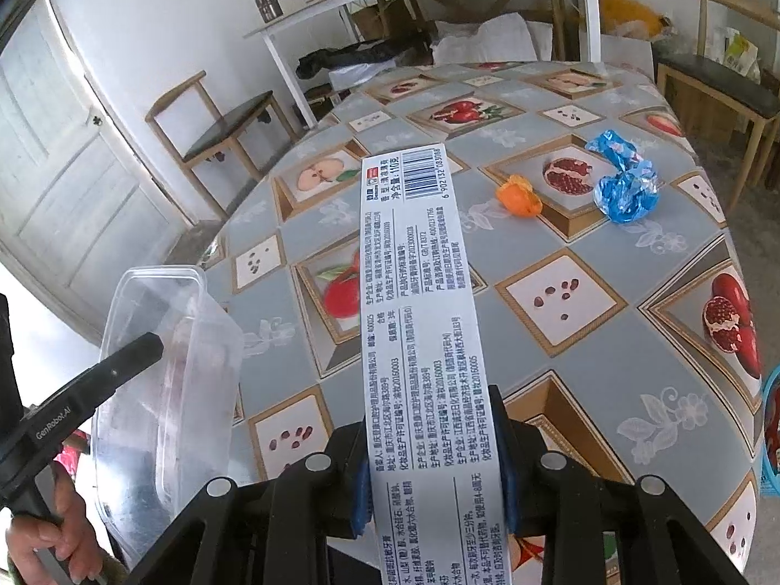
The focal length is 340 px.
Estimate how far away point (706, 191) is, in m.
0.238
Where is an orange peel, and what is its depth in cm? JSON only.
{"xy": [520, 198], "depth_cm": 25.2}
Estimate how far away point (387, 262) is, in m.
0.104
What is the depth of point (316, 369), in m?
0.234
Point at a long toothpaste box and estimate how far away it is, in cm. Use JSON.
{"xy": [415, 283], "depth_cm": 10.0}
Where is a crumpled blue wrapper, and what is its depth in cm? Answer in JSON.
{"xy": [624, 184], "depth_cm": 21.4}
